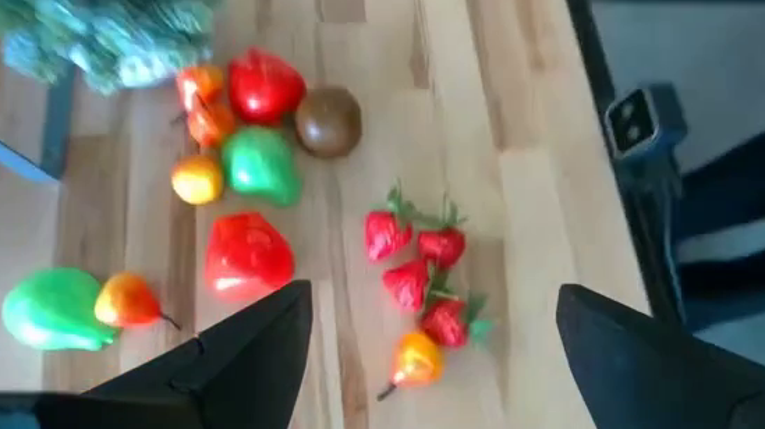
answer left or right: which way must the green pear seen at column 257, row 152 move to be horizontally centred in the image? -> Right
Is the green pear found to the left or right of the red fruit seen at column 406, row 279 in this wrist-cam image? -> Left
Would the gripper's fingertips be past the red fruit seen at column 406, row 279 after a 0.4 m push forward? (yes/no) -> Yes
Direction in the image for moving the red fruit seen at column 406, row 279 to the green pear? Answer up or down. -> Up
